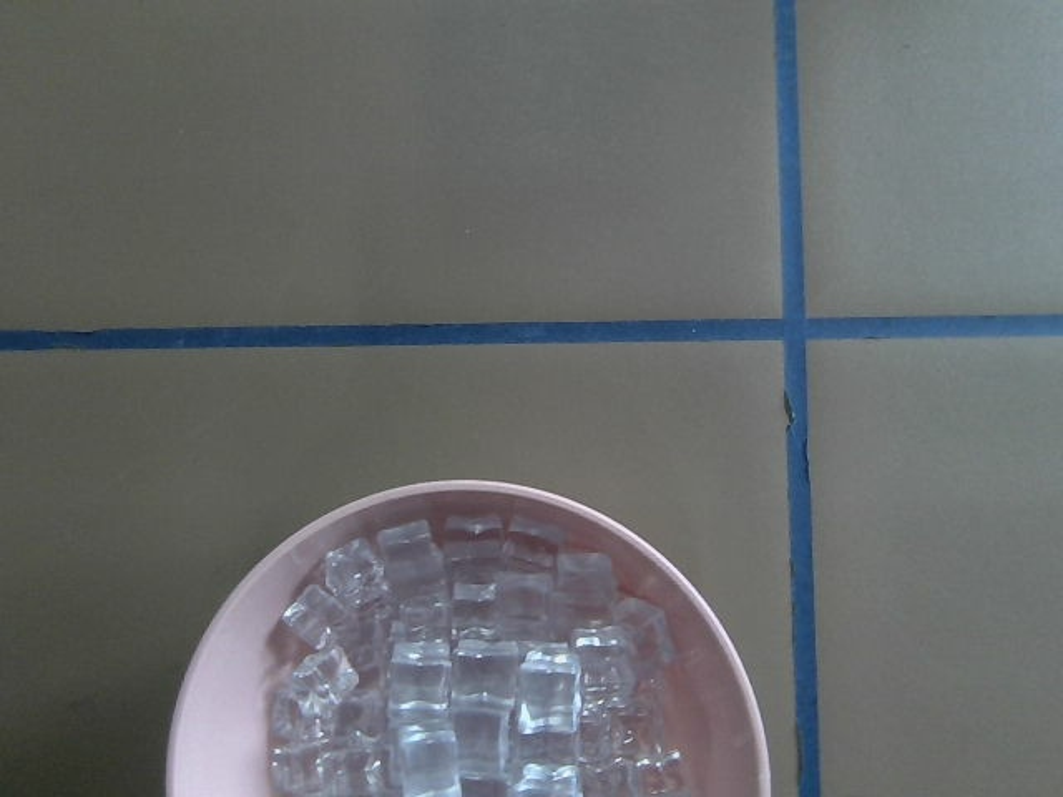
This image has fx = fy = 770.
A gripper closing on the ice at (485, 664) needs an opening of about 25 millimeters.
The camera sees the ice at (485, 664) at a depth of 300 millimeters.
